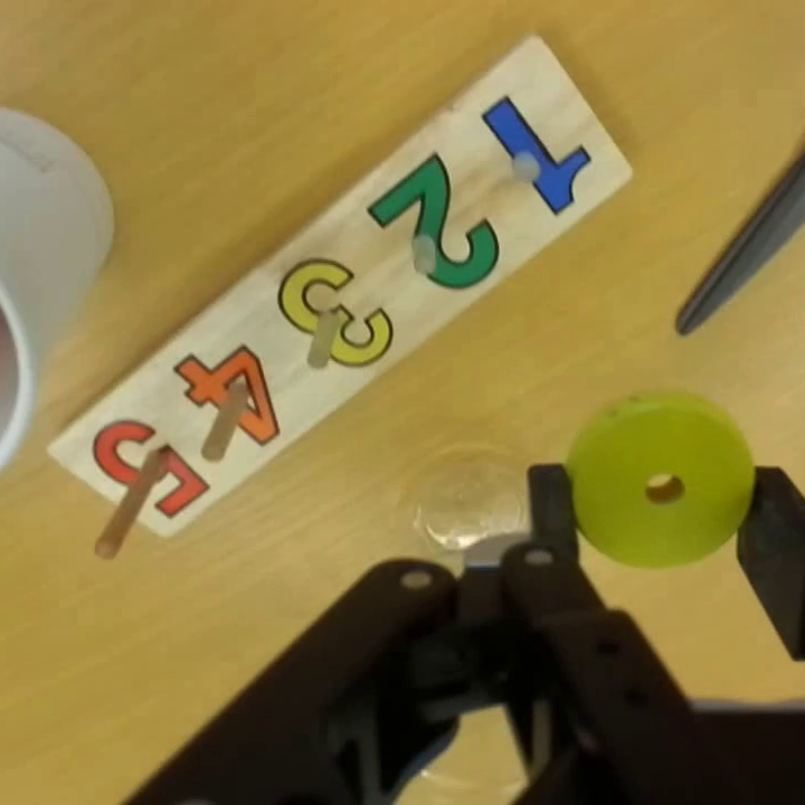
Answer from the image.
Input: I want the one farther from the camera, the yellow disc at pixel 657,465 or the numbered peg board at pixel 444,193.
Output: The numbered peg board
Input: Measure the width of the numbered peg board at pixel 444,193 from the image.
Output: Roughly 5.3 cm
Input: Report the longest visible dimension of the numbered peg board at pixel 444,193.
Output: Roughly 21.4 cm
